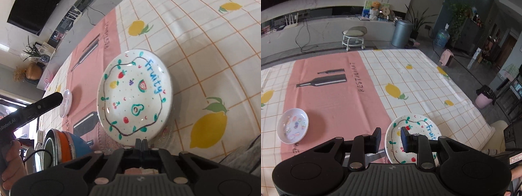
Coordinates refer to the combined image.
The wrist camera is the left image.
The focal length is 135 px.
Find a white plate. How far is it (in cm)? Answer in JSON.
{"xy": [135, 93], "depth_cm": 18.2}
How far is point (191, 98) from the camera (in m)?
0.166
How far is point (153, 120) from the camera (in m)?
0.157
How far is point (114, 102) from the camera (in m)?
0.218
